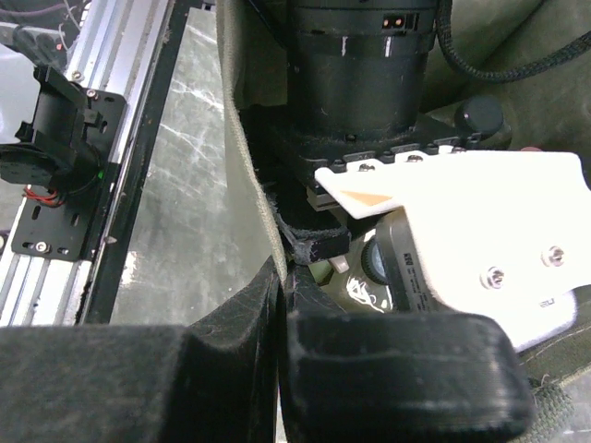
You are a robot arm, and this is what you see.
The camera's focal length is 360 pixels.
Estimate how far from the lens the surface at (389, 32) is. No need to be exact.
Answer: 12 cm.
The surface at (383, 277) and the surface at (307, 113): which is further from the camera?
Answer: The surface at (383, 277).
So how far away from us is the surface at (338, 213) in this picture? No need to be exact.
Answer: 14 cm.
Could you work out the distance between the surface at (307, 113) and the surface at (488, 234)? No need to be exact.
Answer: 8 cm.
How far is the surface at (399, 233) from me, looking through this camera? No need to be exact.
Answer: 10 cm.
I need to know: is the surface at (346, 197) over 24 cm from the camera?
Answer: No.
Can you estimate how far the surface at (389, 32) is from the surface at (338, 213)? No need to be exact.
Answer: 7 cm.
